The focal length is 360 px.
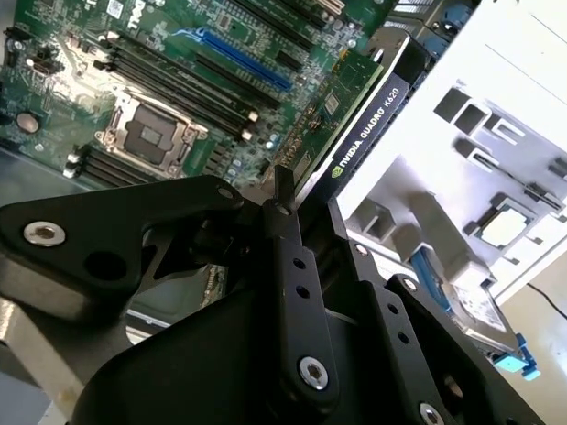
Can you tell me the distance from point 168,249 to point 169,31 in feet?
0.98

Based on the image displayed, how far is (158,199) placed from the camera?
9.0 cm

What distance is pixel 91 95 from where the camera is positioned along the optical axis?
35.6 centimetres

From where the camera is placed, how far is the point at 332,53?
1.102 ft

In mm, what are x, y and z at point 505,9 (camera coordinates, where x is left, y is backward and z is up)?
(-117, -187, 107)

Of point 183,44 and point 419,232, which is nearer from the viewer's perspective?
point 183,44

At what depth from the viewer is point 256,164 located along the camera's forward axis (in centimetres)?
39.4

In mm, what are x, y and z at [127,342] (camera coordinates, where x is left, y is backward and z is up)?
(29, -68, -24)

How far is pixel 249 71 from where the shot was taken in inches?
13.55

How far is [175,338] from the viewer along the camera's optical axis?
0.07 metres

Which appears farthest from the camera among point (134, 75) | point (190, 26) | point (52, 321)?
point (134, 75)

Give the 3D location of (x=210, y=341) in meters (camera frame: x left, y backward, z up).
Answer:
(0.014, -0.069, -0.024)

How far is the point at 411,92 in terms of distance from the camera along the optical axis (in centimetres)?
21.2

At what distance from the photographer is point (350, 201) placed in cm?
24.6

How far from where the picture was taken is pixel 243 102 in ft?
1.17

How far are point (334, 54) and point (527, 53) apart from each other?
0.650 ft

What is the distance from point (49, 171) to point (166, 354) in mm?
410

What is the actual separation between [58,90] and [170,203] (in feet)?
1.14

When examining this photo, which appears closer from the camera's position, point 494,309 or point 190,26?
point 190,26

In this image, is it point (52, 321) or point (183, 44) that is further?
point (183, 44)

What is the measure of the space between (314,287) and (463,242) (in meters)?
0.30

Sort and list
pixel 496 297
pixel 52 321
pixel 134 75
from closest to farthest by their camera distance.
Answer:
pixel 52 321, pixel 134 75, pixel 496 297

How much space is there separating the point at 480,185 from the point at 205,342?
437mm
